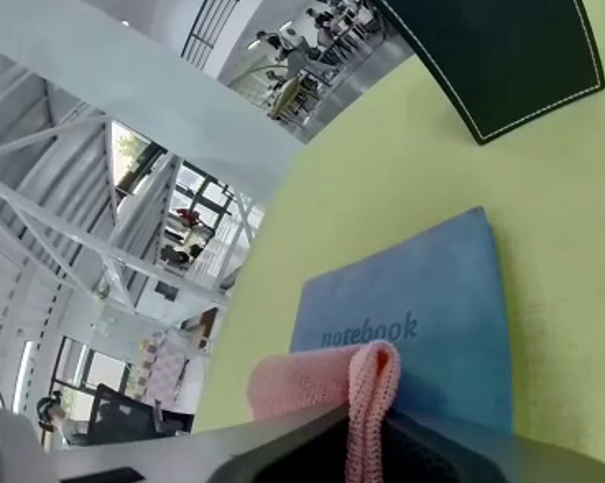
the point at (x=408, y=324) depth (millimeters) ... 99
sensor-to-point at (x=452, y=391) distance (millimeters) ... 67
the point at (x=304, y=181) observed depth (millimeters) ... 400
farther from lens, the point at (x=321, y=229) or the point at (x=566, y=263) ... point at (x=321, y=229)
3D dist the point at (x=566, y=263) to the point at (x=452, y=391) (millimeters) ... 66
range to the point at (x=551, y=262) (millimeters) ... 65
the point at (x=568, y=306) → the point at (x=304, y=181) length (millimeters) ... 375
